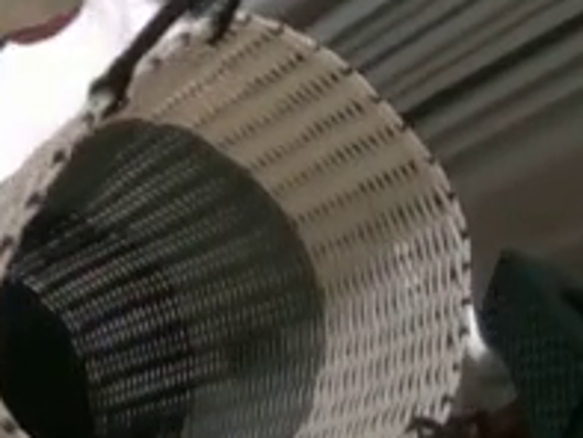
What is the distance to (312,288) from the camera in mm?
1027

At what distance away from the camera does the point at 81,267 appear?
3.741ft

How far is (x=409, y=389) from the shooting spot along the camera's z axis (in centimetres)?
86.4

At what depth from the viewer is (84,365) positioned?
1133 mm

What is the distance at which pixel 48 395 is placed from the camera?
1093 millimetres

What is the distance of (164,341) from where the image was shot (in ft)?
3.708

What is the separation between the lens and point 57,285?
1142 millimetres

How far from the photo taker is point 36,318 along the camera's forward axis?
3.690 ft

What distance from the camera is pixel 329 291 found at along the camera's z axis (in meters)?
1.013
